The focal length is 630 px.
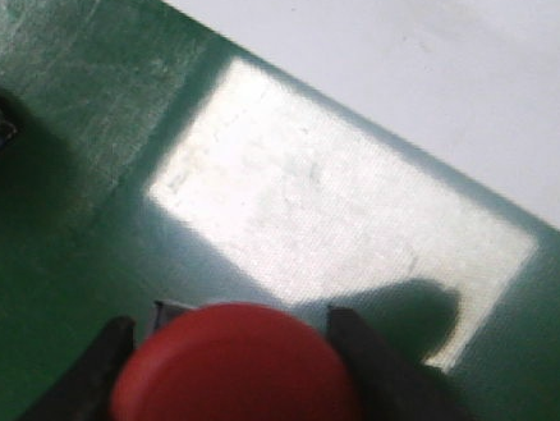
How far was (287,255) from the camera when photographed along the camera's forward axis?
0.576 feet

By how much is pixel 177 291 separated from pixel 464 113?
137 mm

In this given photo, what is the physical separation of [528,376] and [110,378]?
0.374ft

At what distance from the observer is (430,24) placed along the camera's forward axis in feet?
0.841

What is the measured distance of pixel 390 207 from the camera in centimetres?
17.5

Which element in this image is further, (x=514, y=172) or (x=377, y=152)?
(x=514, y=172)

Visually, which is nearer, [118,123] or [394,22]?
[118,123]

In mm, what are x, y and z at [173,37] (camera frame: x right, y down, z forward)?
(-33, -54, 192)

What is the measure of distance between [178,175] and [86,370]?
9.9 cm

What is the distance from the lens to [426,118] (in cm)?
25.0

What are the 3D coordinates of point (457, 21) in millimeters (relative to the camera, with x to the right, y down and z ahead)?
(70, -75, 255)

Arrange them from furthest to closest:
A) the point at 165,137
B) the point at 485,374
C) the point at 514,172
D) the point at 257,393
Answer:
the point at 514,172, the point at 165,137, the point at 485,374, the point at 257,393

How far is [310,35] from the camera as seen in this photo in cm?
26.3

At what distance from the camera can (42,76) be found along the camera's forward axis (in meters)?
0.196

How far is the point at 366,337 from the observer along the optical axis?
0.336ft

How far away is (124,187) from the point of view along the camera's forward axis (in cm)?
18.5

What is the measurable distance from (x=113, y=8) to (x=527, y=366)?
0.157 meters

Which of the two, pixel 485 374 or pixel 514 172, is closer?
pixel 485 374

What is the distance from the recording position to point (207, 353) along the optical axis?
90 mm

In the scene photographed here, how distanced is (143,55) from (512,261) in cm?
12.1

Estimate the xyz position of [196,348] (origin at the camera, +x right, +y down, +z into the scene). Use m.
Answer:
(-0.012, 0.020, 0.090)

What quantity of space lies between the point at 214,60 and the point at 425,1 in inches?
4.38

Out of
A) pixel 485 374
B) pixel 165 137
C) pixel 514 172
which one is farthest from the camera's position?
pixel 514 172
